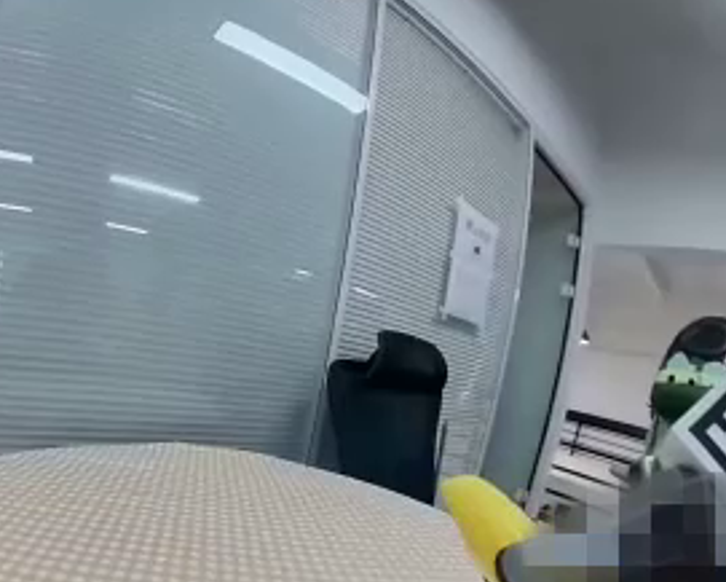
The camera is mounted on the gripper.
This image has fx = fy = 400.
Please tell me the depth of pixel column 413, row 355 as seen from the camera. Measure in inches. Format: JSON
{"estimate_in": 48.2}

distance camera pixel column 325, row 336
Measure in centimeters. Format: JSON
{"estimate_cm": 122.6}

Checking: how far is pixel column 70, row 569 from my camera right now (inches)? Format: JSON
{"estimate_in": 10.3}

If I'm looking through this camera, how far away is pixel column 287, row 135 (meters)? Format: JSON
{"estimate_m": 1.149}

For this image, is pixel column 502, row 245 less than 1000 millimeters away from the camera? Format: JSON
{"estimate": false}

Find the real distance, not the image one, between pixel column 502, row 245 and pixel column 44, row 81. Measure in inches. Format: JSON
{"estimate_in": 69.6}

